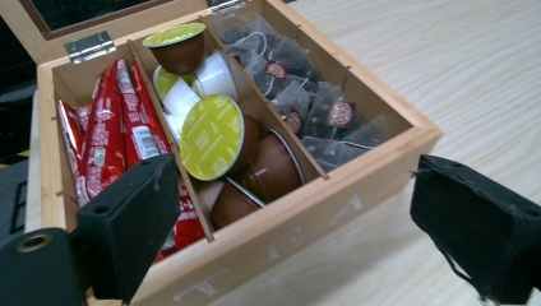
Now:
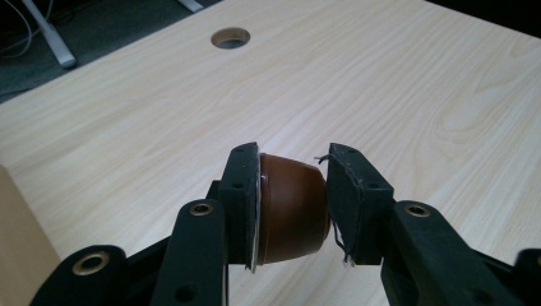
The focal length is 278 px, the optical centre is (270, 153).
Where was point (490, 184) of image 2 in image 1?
out of view
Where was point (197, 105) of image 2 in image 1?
[406, 34]
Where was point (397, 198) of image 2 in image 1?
out of view
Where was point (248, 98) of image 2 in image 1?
[449, 36]
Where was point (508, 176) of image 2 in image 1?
out of view
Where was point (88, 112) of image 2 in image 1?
[320, 27]
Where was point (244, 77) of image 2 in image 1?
[444, 21]
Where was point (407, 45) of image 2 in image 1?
out of view
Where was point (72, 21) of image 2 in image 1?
out of view
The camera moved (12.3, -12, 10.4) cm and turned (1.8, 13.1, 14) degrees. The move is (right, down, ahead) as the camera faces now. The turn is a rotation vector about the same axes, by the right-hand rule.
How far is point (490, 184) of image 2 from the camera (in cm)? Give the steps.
Same point in image 1: out of view, so can't triangulate
Depth ≈ 21.9 cm
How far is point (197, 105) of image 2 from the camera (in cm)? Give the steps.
Same point in image 1: (406, 34)
Lens distortion: small
With the camera's turn undone = (406, 34) rotated by (-1.8, -13.1, -14) degrees = (305, 32)
Parallax in x = 305 - 197 = 108 px
Pixels from centre = 305 - 270 = 35 px
Depth = (focal length * move right - pixels from centre * move ahead) / parallax = (278 * 12.3 - 35 * 10.4) / 108 = (3419.4 - 364) / 108 = 3055.4 / 108 = 28.3 cm
